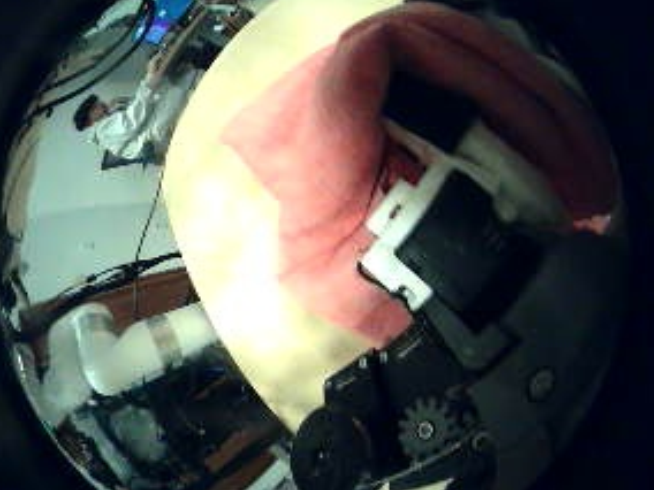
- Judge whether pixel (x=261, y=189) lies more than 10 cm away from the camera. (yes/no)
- yes
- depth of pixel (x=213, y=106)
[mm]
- 197 mm
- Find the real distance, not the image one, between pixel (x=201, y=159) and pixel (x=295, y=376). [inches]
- 13.8 in
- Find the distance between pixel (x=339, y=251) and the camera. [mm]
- 127 mm
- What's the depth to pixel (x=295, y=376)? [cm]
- 18.8 cm
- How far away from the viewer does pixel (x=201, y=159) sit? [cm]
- 21.8 cm
